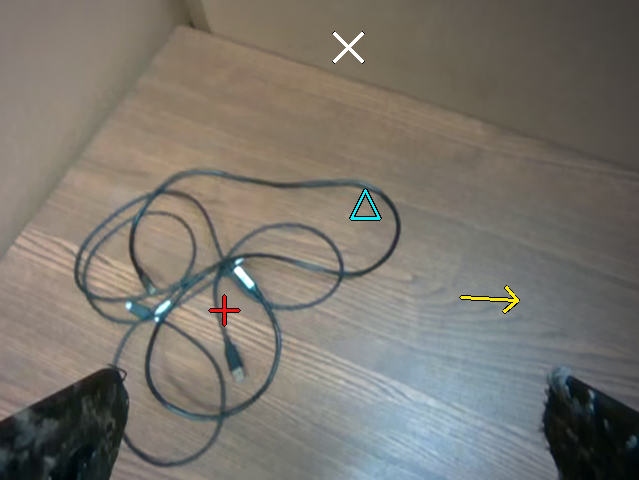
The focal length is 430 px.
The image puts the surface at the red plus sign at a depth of 20.0 inches.
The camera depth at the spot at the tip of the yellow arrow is 19.6 inches.
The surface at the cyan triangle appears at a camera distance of 21.9 inches.
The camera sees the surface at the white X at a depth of 23.5 inches.
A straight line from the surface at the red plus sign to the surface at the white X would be 15.3 inches long.
